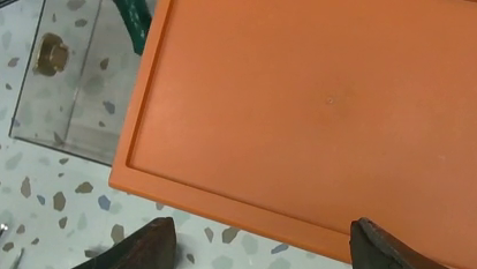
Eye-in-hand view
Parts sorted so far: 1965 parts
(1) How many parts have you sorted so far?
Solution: 1965 parts
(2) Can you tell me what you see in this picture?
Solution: I see a flat orange tray-like object with a raised rim on a speckled terrazzo-style surface, next to a clear item and part of something green, with my dark gripper fingers at the bottom.
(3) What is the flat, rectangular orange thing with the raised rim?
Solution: It looks like a tray or lid
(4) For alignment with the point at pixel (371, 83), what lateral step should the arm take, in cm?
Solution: Right by 5.8 centimetres.
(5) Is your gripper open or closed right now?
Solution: My gripper is open.
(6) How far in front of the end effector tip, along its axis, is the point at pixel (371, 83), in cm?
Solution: 10.8 centimetres.
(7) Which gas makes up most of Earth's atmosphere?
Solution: Nitrogen
